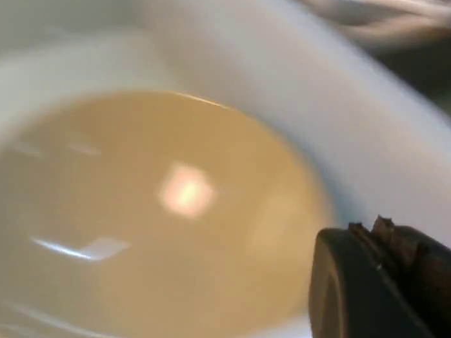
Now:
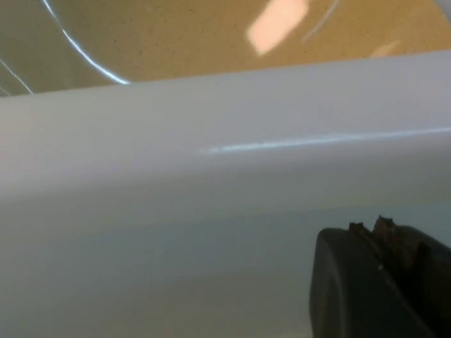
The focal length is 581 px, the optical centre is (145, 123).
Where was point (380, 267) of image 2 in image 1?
on the gripper
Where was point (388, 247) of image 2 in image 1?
on the gripper
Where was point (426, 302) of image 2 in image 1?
on the gripper
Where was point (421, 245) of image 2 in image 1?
on the gripper
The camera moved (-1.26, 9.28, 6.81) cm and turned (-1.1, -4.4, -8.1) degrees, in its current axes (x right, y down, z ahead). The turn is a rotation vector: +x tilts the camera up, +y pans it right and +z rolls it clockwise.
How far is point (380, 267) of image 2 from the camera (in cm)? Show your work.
Same point in image 1: it moves with the camera, so can't triangulate
Depth ~ 9.8 cm
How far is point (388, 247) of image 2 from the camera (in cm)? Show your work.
Same point in image 1: it moves with the camera, so can't triangulate
Depth ~ 10.4 cm
